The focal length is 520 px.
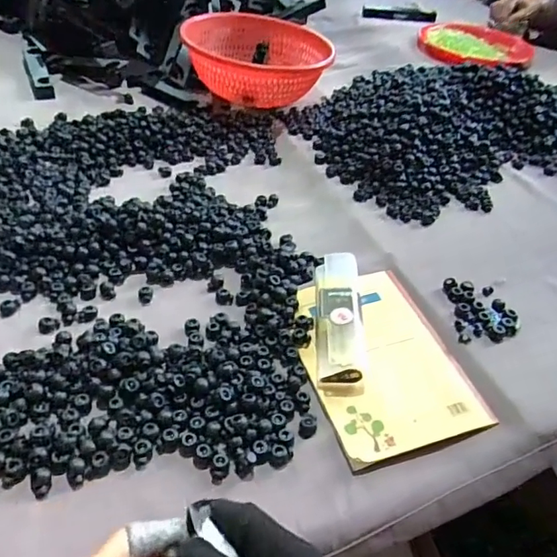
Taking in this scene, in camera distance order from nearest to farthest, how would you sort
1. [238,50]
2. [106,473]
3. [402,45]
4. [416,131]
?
[106,473]
[416,131]
[238,50]
[402,45]

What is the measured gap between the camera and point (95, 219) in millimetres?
603

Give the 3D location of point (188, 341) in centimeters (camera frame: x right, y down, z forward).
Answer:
(-9.0, 6.3, 52.0)

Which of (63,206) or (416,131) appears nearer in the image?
(63,206)

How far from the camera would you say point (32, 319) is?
526mm

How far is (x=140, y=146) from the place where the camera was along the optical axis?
0.785 m

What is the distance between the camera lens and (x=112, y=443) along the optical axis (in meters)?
0.419

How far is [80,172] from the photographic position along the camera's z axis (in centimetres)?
72.6

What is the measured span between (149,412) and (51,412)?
82mm

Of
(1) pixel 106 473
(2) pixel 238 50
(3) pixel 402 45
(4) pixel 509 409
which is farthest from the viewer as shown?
(3) pixel 402 45

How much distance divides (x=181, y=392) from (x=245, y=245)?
0.213 metres

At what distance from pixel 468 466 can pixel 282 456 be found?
0.518ft

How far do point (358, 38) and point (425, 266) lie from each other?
0.893m

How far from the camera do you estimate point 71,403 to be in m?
0.447

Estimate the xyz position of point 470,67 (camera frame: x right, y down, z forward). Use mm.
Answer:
(352, -388, 953)

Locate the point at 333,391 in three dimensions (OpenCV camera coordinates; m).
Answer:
(0.050, 0.104, 0.479)

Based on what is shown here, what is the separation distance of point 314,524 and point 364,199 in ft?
1.478

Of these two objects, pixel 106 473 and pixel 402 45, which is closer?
pixel 106 473

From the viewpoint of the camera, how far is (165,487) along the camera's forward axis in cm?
41.0

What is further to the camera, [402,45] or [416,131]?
[402,45]

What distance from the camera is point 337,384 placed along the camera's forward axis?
1.572 feet

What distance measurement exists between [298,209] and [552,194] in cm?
39.2

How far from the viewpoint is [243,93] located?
2.848 ft
